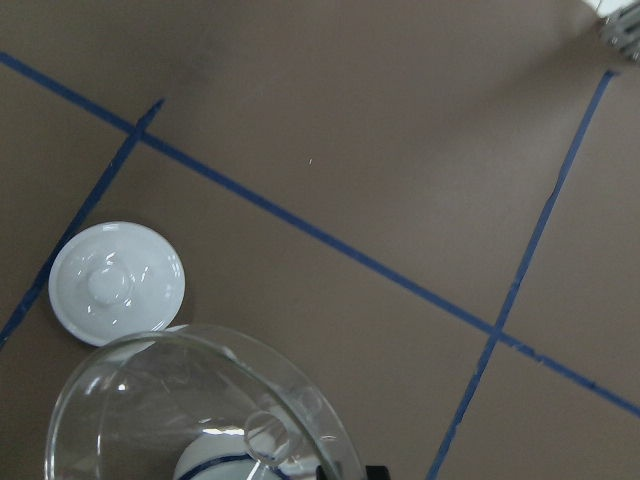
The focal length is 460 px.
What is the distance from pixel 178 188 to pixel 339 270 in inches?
6.63

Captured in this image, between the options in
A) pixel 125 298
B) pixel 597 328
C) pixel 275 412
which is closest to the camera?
pixel 275 412

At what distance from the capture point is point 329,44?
1.524 ft

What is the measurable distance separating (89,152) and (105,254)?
0.315 feet

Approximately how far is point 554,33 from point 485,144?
0.162m

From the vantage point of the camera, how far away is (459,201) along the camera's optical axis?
0.478 m

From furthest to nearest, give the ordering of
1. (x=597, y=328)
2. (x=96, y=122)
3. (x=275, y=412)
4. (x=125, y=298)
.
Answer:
(x=597, y=328) > (x=96, y=122) > (x=125, y=298) > (x=275, y=412)

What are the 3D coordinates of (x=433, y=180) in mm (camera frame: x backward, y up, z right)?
(-474, 63, 116)

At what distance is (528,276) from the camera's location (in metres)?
0.487

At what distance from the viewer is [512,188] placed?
1.613 ft

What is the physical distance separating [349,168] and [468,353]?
22.1 cm

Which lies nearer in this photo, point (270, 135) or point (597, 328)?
point (270, 135)

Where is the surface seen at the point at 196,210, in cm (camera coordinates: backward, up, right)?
(-42.6, 2.9, -11.3)

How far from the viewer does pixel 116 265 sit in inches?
15.32

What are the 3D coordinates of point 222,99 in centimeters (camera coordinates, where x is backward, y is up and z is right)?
(-43.8, 13.4, -9.2)

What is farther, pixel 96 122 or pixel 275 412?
pixel 96 122

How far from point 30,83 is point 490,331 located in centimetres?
49.2

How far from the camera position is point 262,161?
1.446ft

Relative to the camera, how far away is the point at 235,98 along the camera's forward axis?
1.446 feet

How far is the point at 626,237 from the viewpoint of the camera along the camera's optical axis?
1.694ft

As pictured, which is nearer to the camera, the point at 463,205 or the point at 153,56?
the point at 153,56

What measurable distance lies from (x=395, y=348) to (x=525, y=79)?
32.4cm

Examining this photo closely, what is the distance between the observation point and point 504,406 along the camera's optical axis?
0.471m
